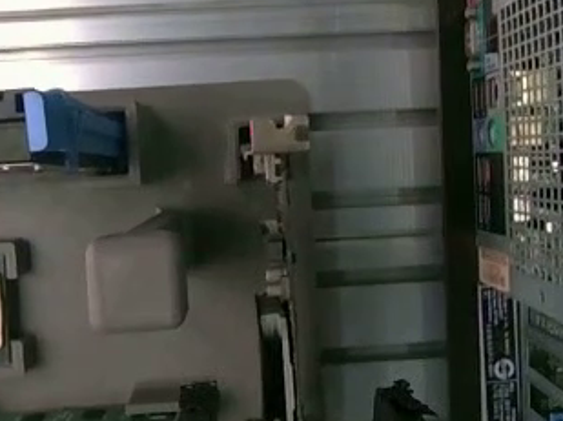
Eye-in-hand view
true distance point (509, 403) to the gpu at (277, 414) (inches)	5.3
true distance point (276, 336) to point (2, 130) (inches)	5.3
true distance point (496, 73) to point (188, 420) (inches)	9.2
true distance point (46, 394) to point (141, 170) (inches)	5.0
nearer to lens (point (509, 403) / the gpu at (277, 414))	gpu at (277, 414)
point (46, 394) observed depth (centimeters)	35.5
